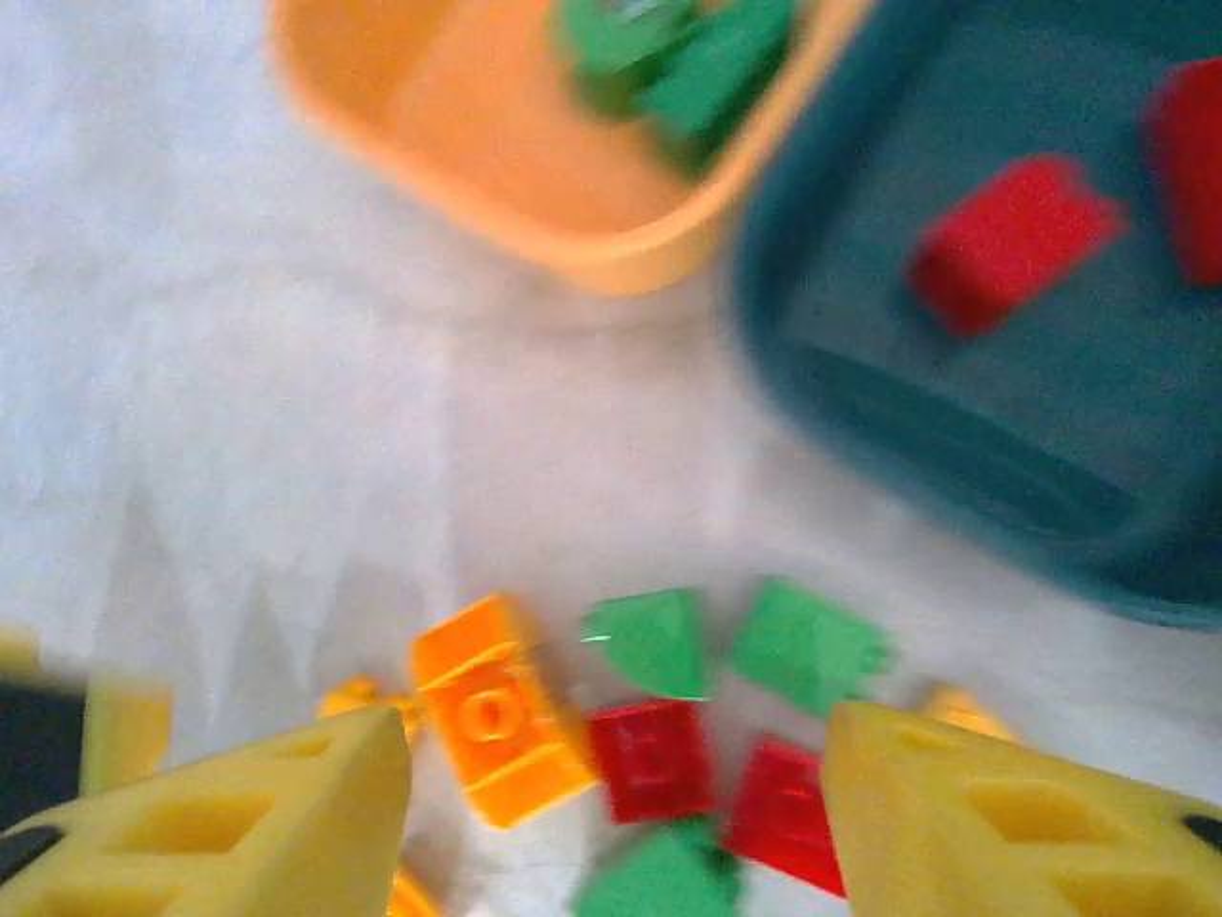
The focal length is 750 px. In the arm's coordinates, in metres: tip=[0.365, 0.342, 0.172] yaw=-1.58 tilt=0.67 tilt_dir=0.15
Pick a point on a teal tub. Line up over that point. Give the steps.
Teal tub: pixel (898, 430)
Spot straight below the gripper: (667, 671)
Offset right in the image ≈ 0.074 m
Offset up in the image ≈ 0.073 m
Image right, in the arm's axes = (cos(yaw), sin(yaw)) = (cos(-1.58), sin(-1.58)) = (-0.009, -1.000)
Image up, in the arm's axes = (-sin(yaw), cos(yaw)) = (1.000, -0.009)
Move = offset right · image right + offset up · image up = 0.074 · (-0.009, -1.000) + 0.073 · (1.000, -0.009) = (0.072, -0.075) m
Target = tip + move = (0.365, 0.342) + (0.072, -0.075) = (0.437, 0.267) m
Distance to move = √(0.072² + (-0.075)²) = 0.104 m
Lined up before moving (within 0.02 m)? 0.104 ≥ 0.02, so no
